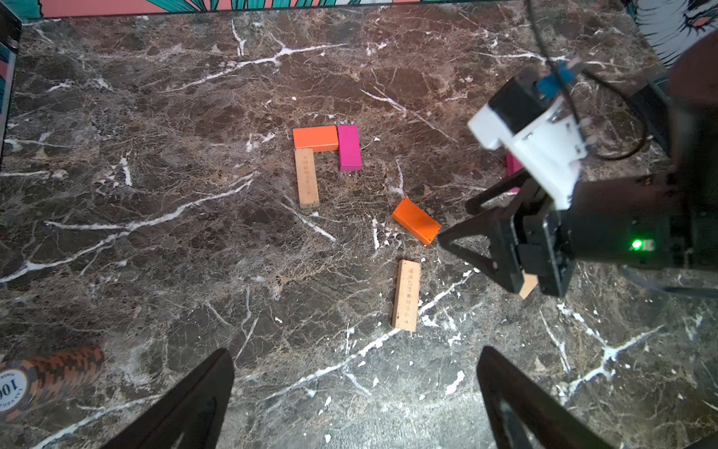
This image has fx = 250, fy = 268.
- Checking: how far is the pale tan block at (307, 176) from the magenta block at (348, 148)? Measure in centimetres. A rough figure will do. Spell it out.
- seven centimetres
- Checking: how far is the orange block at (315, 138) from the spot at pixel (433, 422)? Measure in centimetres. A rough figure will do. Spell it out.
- thirty-five centimetres
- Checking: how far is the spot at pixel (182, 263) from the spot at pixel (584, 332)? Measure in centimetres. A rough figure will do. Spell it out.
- fifty-one centimetres
